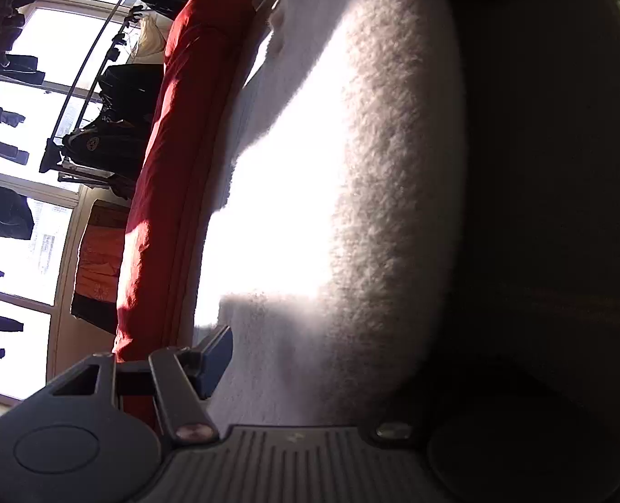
**nearer the camera? the surface at (149, 77) or the surface at (112, 274)
1) the surface at (112, 274)
2) the surface at (149, 77)**
1)

**Camera-to-surface at (529, 129) range?
1) 0.2 ft
2) 0.3 ft**
2)

**The surface at (85, 72) is how far from the camera?
1) 12.9 ft
2) 6.0 ft**
2)

